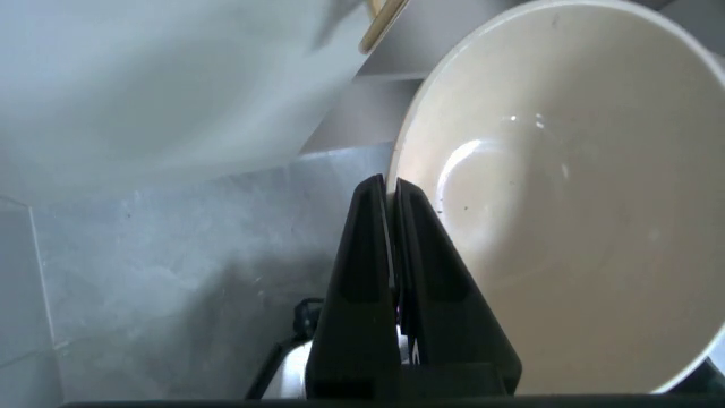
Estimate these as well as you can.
**Which is nearer to the camera, would you say: the point at (540,64) or the point at (545,252)?**
That's the point at (540,64).

**Am I right that the point at (194,308) is closer to the camera than the point at (462,194), or not? Write 1 for yes and 0 for no.**
0

**From the camera, how far is the point at (24,264)?**
0.561 metres, roughly.

**Find the distance between the point at (492,223) and the camera.**
The point at (492,223) sits about 0.175 metres away.

**Depth estimate for the point at (632,203), please.**
Close to 0.163 metres.

